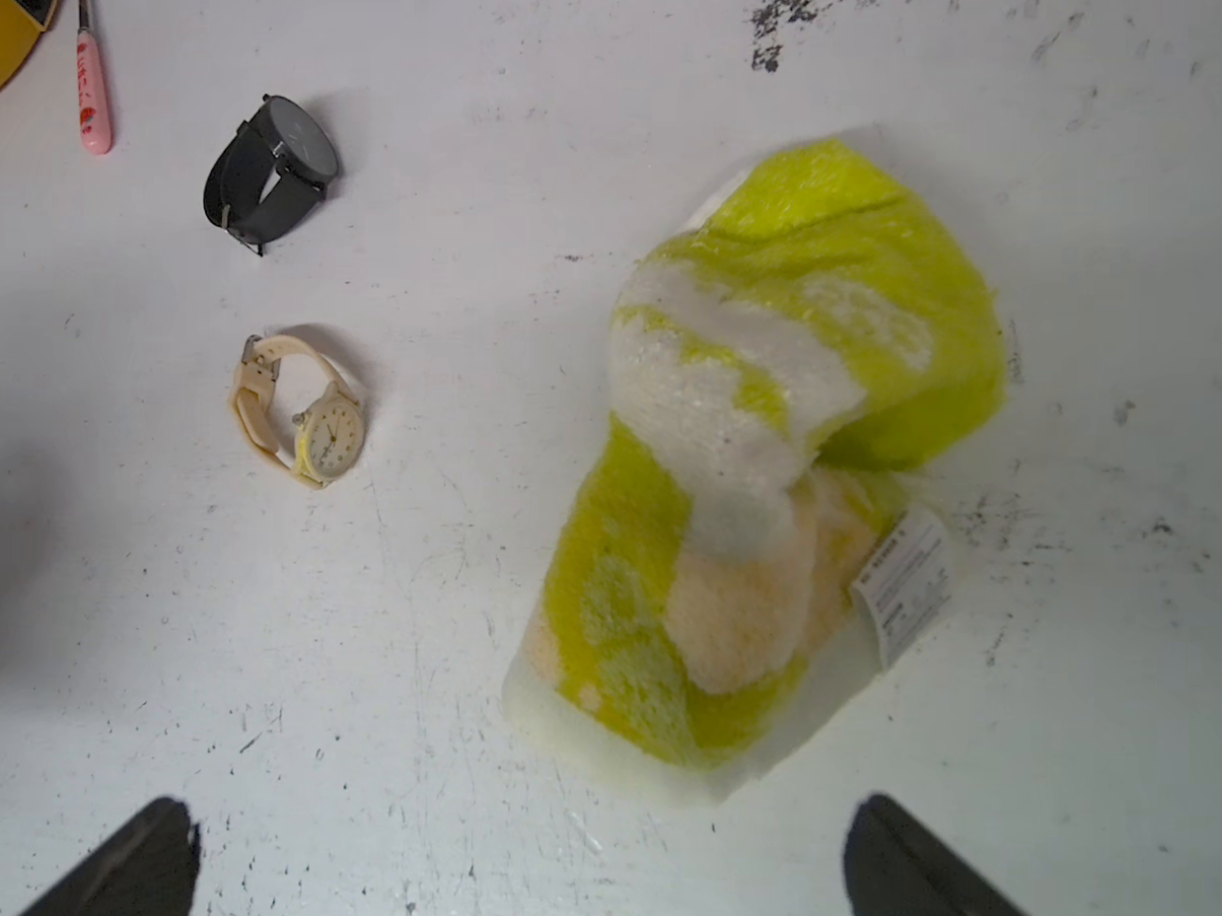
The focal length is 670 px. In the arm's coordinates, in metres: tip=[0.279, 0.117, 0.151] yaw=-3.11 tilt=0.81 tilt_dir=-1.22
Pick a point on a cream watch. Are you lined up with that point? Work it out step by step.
Cream watch: at (331, 429)
Going straight down, the gripper lands at: (616, 768)
Gap right in the image ≈ -0.119 m
Gap up in the image ≈ 0.107 m
Image right, in the arm's axes = (cos(yaw), sin(yaw)) = (cos(-3.11), sin(-3.11)) = (-1.000, -0.032)
Image up, in the arm's axes = (-sin(yaw), cos(yaw)) = (0.032, -1.000)
Move = gap right · image right + gap up · image up = -0.119 · (-1.000, -0.032) + 0.107 · (0.032, -1.000) = (0.122, -0.103) m
Goal = tip + move = (0.279, 0.117) + (0.122, -0.103) = (0.401, 0.014) m
Distance to move = √(0.122² + (-0.103)²) = 0.160 m
Lined up (within 0.02 m)? 0.160 ≥ 0.02, so no
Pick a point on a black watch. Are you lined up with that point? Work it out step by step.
Black watch: at (279, 142)
Going straight down, the gripper lands at: (616, 768)
Gap right in the image ≈ -0.142 m
Gap up in the image ≈ 0.225 m
Image right, in the arm's axes = (cos(yaw), sin(yaw)) = (cos(-3.11), sin(-3.11)) = (-1.000, -0.032)
Image up, in the arm's axes = (-sin(yaw), cos(yaw)) = (0.032, -1.000)
Move = gap right · image right + gap up · image up = -0.142 · (-1.000, -0.032) + 0.225 · (0.032, -1.000) = (0.149, -0.220) m
Goal = tip + move = (0.279, 0.117) + (0.149, -0.220) = (0.428, -0.103) m
Distance to move = √(0.149² + (-0.220)²) = 0.266 m
Lined up (within 0.02 m)? 0.266 ≥ 0.02, so no
